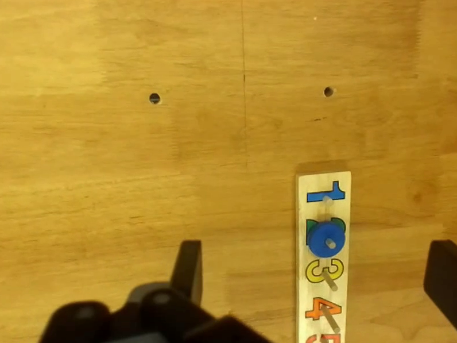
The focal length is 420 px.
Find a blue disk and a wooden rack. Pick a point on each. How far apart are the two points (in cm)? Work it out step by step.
Blue disk: at (325, 238), depth ≈ 42.3 cm
Wooden rack: at (303, 286), depth ≈ 44.7 cm
Offset across the image ≈ 5.6 cm
Depth offset = 44.7 - 42.3 = 2.4 cm
Straight-line distance = sqrt(offset across the image^2 + depth offset^2) = sqrt(5.6^2 + 2.4^2) = 6.1 cm
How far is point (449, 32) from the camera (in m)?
0.401
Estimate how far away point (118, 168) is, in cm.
38.9
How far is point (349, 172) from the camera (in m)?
0.417
